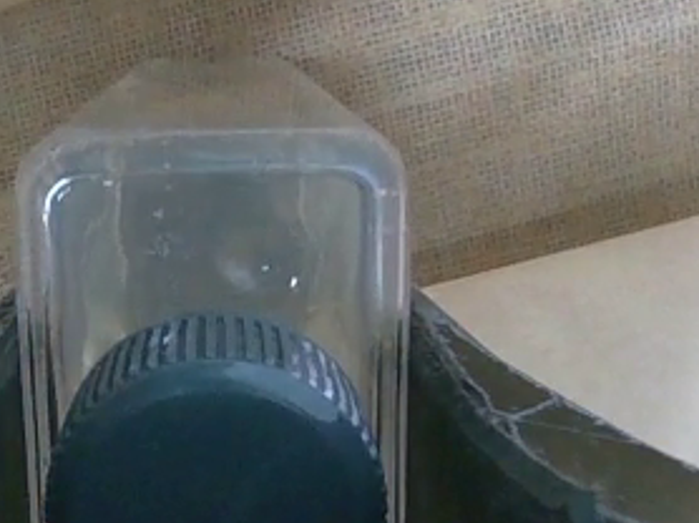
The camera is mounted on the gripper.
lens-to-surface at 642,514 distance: 7.1 cm.
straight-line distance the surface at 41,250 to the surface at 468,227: 18.8 cm.
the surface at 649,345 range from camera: 23.7 cm.
